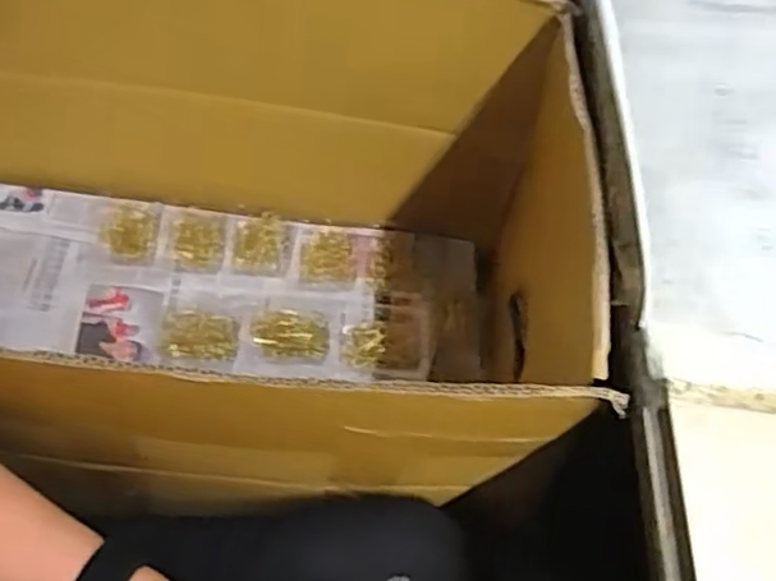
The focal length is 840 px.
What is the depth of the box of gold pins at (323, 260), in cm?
83.3
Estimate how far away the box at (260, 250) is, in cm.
83.5
